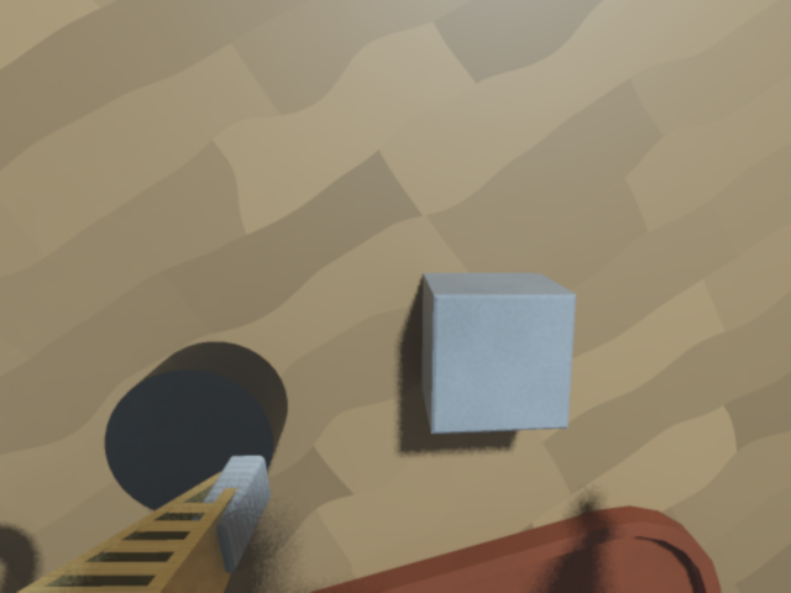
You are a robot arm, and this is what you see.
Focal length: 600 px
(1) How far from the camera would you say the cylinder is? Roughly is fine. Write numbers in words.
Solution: Sixteen centimetres.
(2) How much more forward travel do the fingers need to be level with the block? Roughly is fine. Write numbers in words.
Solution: Four centimetres.
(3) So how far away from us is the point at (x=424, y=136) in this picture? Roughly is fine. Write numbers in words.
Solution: Eighteen centimetres.
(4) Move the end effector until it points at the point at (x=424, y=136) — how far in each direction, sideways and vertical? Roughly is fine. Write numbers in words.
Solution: Left three centimetres; up five centimetres.
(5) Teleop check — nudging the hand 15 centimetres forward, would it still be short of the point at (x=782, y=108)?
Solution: No.
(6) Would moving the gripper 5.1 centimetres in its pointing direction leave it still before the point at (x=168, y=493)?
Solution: No.
